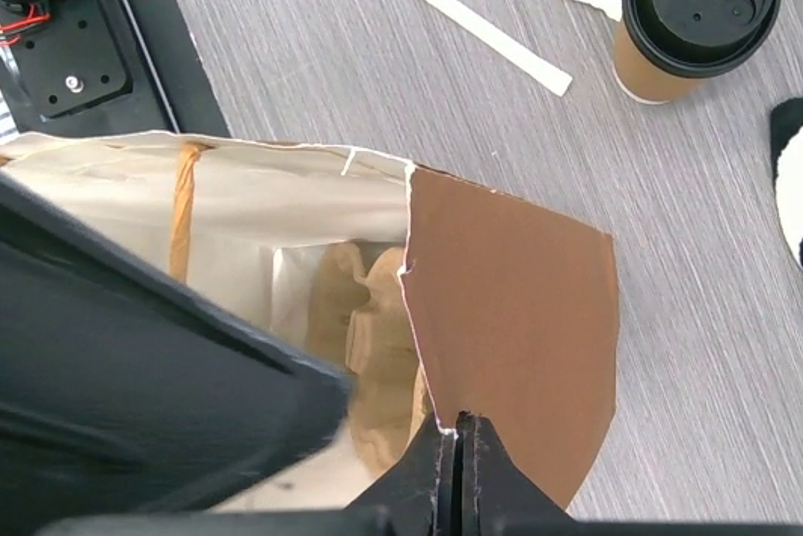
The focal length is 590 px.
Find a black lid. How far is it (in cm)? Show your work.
Pixel: (698, 35)
Edge pixels: (630, 35), (766, 35)
Size in pixels = 766 - 630 = 136 px
Real size ≈ 7.7 cm
Distance from the camera = focal length × real size / size in pixels = 590 × 7.7 / 136 = 33.4 cm
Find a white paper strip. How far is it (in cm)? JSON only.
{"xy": [509, 47], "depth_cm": 42.2}
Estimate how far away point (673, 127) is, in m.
0.427
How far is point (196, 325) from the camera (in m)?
0.084
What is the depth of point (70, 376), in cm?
7.4
